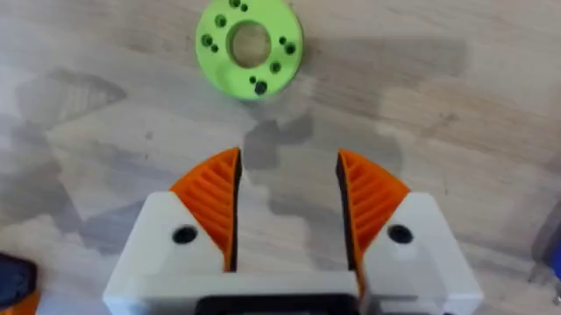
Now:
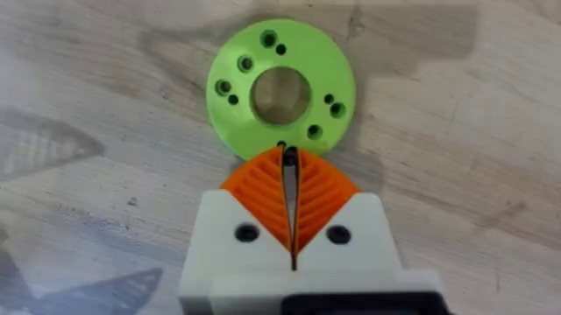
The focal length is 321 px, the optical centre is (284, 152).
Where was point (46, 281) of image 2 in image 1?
[89, 204]
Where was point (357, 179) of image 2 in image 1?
[315, 104]
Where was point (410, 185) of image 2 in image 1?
[358, 105]
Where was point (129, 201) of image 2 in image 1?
[146, 135]
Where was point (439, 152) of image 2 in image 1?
[377, 76]
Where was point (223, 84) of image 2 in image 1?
[206, 37]
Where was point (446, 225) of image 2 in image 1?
[393, 137]
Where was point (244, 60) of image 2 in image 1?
[220, 18]
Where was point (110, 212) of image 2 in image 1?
[133, 144]
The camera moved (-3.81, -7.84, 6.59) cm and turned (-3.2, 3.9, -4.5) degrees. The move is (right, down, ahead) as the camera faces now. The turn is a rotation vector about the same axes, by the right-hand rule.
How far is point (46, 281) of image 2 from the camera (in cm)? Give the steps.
Match in image 1: (89, 204)
Lens distortion: small
With the camera's turn undone = (89, 204) rotated by (3.2, -3.9, 4.5) degrees = (56, 171)
Disparity in y = 171 - 281 = -110 px
Pixels from centre = 171 - 152 = 19 px
Depth = (focal length * move down - pixels from centre * move ahead) / disparity = (321 * (-7.84) - 19 * 6.59) / (-110) = (-2516.64 - 125.21) / (-110) = -2641.85 / (-110) = 24.0 cm
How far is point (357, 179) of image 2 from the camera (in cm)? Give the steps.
Match in image 1: (315, 104)
Lens distortion: small
With the camera's turn undone = (315, 104) rotated by (3.2, -3.9, 4.5) degrees = (298, 88)
Disparity in y = 88 - 179 = -91 px
Pixels from centre = 88 - 152 = -64 px
Depth = (focal length * move down - pixels from centre * move ahead) / disparity = (321 * (-7.84) - (-64) * 6.59) / (-91) = (-2516.64 - (-421.76)) / (-91) = -2094.88 / (-91) = 23.0 cm
